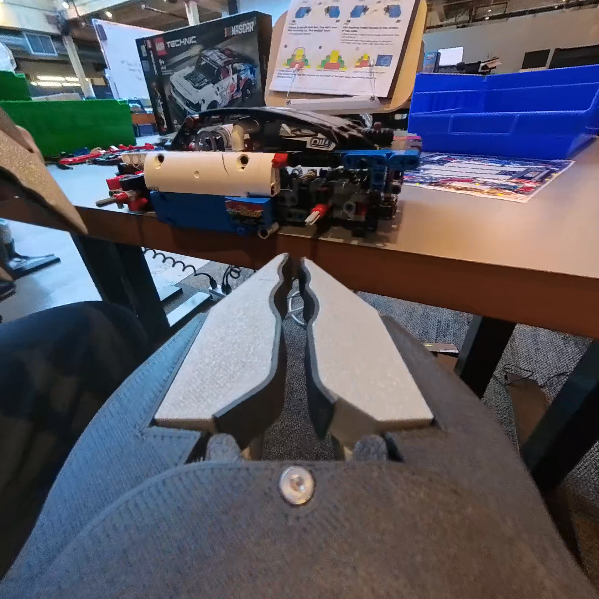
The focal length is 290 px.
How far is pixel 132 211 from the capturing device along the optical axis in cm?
24.4

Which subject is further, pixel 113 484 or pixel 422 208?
pixel 422 208

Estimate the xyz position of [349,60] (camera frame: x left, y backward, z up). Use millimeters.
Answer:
(-110, -605, 529)

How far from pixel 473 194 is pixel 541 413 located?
86.4 cm

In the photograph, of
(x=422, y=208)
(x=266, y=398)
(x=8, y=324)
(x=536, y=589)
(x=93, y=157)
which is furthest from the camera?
(x=93, y=157)

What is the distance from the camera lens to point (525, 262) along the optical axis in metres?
0.142

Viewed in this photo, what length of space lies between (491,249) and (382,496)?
6.00 inches

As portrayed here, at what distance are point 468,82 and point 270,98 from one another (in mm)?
422

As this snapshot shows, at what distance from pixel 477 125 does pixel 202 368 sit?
45.9cm

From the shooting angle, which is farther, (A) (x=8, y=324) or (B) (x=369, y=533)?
(A) (x=8, y=324)

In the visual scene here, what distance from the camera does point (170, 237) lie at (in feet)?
0.772

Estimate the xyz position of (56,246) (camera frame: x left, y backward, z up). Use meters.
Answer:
(1.673, -1.947, 0.378)

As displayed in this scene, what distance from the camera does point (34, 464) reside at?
10.01 inches

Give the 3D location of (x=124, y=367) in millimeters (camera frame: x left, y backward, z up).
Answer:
(210, -346, -79)

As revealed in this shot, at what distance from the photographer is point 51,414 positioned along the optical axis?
27.5 cm

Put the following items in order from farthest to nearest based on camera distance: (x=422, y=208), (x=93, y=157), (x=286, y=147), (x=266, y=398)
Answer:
(x=93, y=157)
(x=422, y=208)
(x=286, y=147)
(x=266, y=398)

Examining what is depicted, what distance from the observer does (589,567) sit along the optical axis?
1.857ft

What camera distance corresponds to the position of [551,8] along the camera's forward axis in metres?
4.309

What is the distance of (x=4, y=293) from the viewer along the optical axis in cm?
143.7

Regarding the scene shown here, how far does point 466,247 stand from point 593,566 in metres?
0.805

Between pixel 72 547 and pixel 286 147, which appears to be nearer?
pixel 72 547

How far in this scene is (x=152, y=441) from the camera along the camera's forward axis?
6.1 cm

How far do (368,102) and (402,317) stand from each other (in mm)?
808
